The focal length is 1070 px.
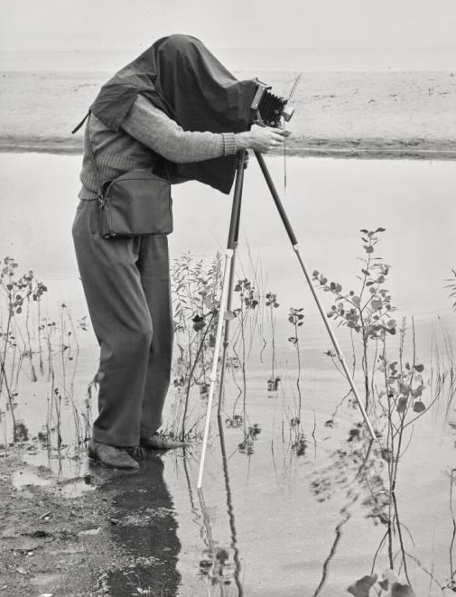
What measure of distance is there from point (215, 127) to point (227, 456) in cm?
147

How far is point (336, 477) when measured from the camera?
4.60 m

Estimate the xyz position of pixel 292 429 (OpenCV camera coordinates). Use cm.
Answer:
(31, 63, 516)

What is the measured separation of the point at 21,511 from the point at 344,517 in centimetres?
127

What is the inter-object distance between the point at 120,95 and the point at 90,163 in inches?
14.2

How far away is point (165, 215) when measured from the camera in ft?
15.2

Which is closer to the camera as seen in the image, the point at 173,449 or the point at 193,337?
the point at 173,449

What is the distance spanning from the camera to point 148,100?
14.6 feet

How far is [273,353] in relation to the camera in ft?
20.7

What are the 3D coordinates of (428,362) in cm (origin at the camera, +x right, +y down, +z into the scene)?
(115, 37, 618)

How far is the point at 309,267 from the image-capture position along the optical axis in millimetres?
8467

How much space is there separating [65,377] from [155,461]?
1.37m

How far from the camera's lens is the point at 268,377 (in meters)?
6.00

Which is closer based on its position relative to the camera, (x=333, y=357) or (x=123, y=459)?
(x=123, y=459)

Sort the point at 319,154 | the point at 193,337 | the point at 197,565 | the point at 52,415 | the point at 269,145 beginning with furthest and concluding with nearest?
1. the point at 319,154
2. the point at 193,337
3. the point at 52,415
4. the point at 269,145
5. the point at 197,565

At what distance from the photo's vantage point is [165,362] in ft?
16.1

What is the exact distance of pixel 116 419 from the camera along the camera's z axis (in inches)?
186

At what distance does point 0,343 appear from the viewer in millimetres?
6633

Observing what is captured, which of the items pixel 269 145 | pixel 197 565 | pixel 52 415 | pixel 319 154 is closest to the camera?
pixel 197 565

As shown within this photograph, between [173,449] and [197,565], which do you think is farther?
[173,449]

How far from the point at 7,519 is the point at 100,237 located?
1.22 meters

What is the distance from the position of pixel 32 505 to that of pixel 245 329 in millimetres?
2803

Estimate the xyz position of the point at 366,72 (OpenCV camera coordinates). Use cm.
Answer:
(205, -336, 1597)
